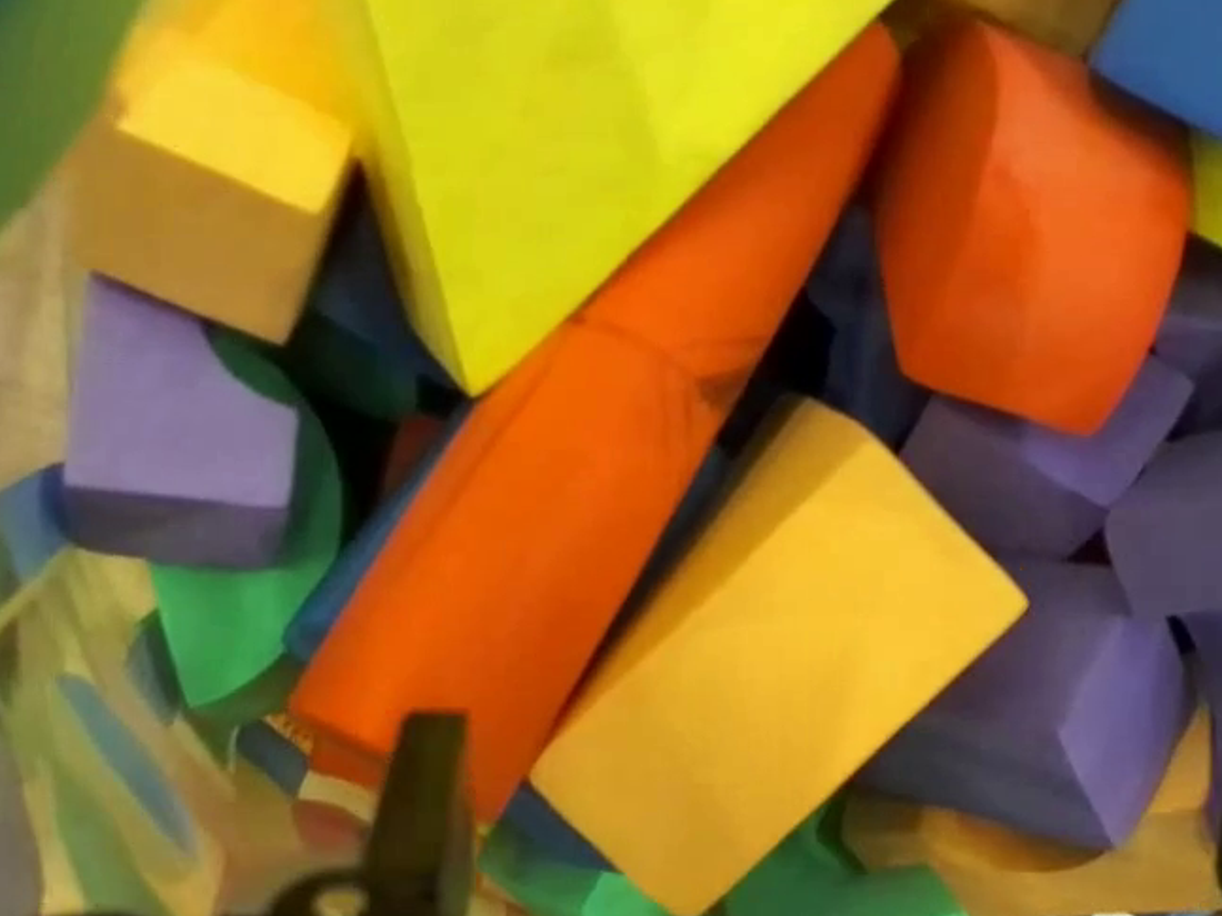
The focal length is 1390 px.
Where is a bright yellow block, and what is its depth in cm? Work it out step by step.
Pixel: (835, 599)
Edges: (582, 830), (920, 492)
Size in the image = sqrt((920 - 582)^2 + (830 - 492)^2) = 478 px
True size: about 7.3 cm
Depth = focal length * true size / size in the image = 1390 * 7.3 / 478 = 21.2 cm
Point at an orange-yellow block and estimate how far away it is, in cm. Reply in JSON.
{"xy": [1013, 873], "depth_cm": 28.5}
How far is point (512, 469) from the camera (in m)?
0.213
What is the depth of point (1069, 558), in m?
0.260
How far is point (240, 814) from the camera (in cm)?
26.9
